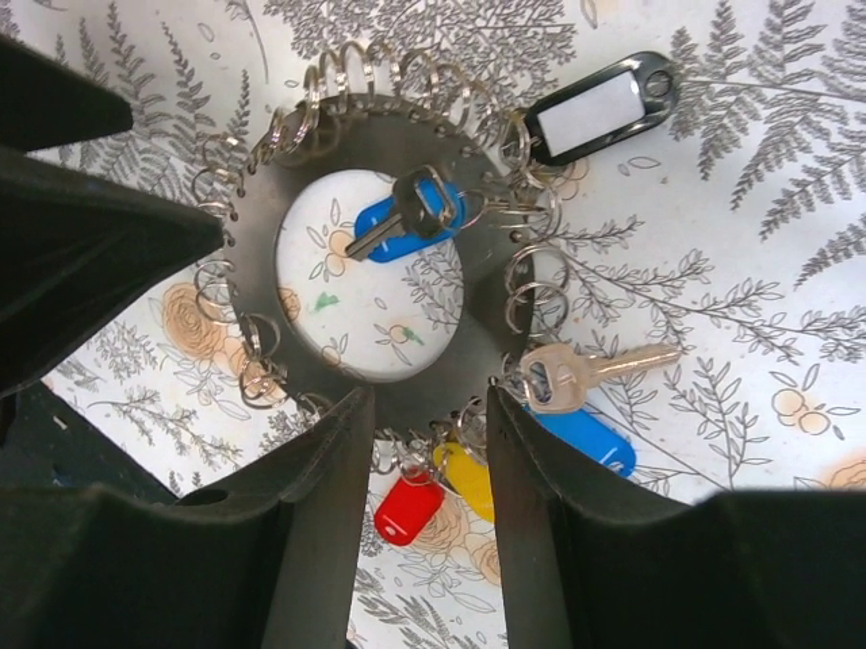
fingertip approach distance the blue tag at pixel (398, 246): 7 cm
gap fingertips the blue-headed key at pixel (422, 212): 7 cm
